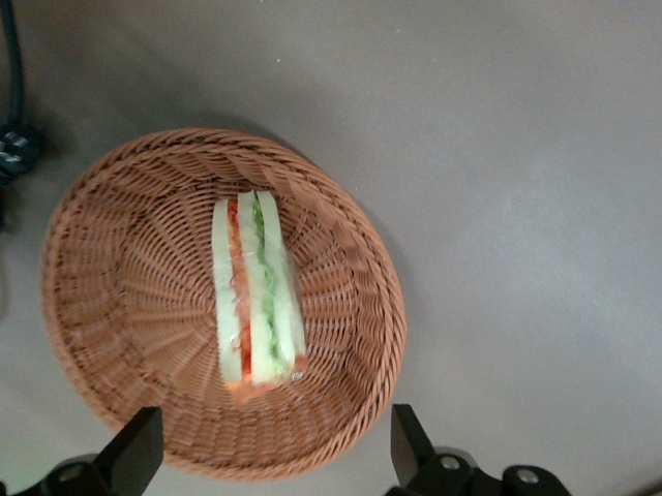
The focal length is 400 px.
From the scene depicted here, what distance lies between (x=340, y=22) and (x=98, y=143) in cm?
22.0

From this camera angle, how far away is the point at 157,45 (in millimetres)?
306

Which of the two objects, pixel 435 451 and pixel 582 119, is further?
pixel 582 119

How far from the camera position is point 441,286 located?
0.330 meters

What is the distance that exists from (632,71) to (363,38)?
18.6 centimetres

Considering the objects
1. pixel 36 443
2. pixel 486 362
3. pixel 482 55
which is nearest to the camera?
pixel 482 55

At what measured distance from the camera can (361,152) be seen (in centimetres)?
31.0

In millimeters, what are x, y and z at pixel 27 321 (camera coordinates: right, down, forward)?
(-300, 67, 391)

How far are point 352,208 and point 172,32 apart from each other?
196 millimetres

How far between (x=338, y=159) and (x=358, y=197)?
34mm

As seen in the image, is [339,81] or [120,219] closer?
[339,81]

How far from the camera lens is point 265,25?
294mm

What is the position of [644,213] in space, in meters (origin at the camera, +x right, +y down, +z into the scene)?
(0.231, -0.030, 0.296)

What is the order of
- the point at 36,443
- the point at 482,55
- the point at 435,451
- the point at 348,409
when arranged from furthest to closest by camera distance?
the point at 36,443 > the point at 348,409 > the point at 482,55 > the point at 435,451

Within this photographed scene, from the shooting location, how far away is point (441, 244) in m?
0.321

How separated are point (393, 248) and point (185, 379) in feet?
0.730

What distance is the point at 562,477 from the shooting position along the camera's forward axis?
0.364 meters

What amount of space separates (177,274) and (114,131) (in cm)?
12.8

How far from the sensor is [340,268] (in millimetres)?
323

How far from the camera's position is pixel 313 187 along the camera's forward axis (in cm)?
26.7

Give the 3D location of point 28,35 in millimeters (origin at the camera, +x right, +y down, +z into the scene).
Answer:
(-241, -172, 316)

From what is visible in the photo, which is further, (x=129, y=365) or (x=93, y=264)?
(x=129, y=365)

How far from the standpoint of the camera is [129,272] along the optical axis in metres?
0.345
